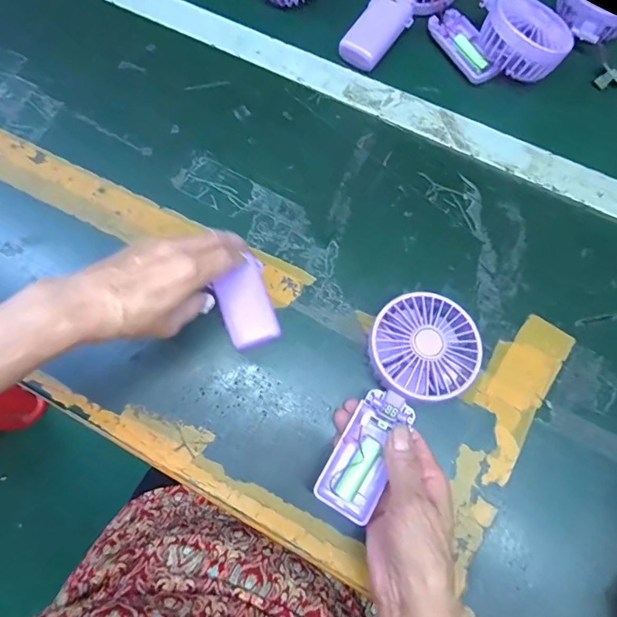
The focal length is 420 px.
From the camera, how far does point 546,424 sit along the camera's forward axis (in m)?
0.359

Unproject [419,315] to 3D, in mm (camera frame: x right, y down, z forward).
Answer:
(90, 6, 342)

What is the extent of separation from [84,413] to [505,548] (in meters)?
0.360

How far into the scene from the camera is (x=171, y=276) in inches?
11.73

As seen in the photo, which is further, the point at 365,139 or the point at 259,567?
the point at 365,139

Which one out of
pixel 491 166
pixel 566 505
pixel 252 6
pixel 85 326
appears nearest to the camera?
pixel 85 326

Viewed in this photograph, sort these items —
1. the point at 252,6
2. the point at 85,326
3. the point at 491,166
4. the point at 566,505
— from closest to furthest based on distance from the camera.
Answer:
the point at 85,326, the point at 566,505, the point at 491,166, the point at 252,6

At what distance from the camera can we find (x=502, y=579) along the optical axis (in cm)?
32.5

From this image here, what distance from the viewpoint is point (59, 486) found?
1073 mm

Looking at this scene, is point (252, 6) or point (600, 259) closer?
point (600, 259)

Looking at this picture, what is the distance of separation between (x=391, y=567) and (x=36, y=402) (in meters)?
1.109

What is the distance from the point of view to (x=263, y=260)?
398mm

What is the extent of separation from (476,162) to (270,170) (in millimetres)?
210

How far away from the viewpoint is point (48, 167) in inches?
16.96

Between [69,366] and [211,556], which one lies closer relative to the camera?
[211,556]

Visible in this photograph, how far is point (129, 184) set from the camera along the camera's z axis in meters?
0.453

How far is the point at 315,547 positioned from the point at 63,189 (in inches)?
15.95

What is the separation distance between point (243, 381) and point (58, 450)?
3.238 ft

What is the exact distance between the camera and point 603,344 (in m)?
0.380

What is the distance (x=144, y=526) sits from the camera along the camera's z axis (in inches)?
16.88

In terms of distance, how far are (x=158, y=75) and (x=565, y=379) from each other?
51.1cm

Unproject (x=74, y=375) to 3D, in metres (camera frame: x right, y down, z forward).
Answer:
(-0.212, 0.061, 0.382)

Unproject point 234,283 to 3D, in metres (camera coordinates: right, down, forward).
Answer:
(-0.066, -0.022, 0.375)
